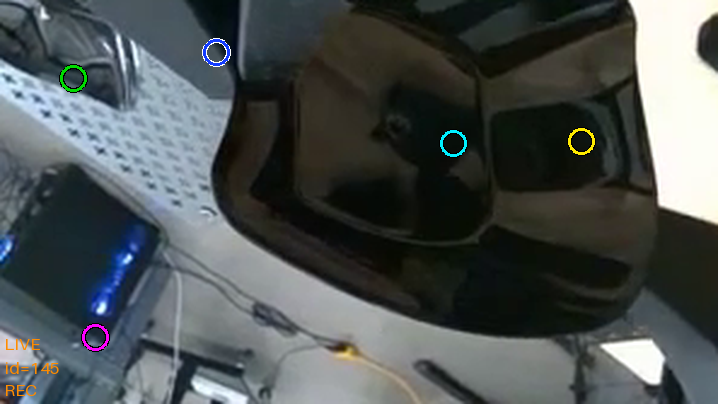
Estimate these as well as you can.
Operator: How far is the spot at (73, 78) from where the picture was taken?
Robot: About 30.0 cm
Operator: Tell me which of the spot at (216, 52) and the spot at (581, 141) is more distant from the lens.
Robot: The spot at (581, 141)
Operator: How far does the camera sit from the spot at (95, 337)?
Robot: About 274.7 cm
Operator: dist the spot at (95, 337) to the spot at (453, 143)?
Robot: About 283.7 cm
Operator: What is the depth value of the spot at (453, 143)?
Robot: About 12.5 cm
